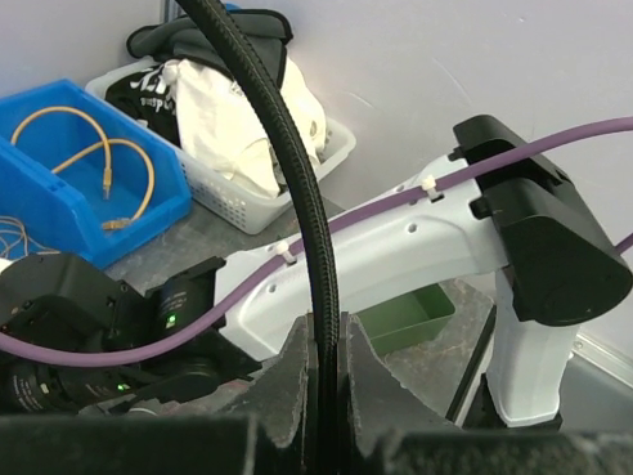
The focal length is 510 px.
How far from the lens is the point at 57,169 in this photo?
71.1 cm

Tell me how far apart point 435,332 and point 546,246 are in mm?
445

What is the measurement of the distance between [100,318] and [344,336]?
9.46 inches

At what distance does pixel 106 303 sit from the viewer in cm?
32.2

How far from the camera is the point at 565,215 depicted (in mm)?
262

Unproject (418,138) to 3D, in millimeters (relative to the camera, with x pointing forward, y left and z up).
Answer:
(776, -157, 151)

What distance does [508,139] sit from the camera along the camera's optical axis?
0.952ft

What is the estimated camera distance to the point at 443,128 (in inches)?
29.41

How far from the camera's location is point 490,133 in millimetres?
291

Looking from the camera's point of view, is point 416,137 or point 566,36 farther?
point 416,137

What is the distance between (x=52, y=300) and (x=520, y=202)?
0.864ft

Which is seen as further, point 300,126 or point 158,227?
point 300,126

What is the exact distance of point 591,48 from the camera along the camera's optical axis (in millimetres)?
598

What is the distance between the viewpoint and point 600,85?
612 mm

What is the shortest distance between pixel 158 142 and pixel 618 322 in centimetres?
72.0

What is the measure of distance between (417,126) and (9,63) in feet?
1.85

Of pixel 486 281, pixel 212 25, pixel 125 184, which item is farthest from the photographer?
pixel 486 281

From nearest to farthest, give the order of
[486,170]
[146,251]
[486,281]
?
1. [486,170]
2. [146,251]
3. [486,281]

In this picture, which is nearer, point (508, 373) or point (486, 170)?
point (486, 170)

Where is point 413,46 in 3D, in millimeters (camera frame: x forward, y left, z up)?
(711, -136, 266)

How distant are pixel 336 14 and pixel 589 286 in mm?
594

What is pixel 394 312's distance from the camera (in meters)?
0.72

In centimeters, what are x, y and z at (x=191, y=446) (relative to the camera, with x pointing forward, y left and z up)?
(3.3, 0.8, -1.4)
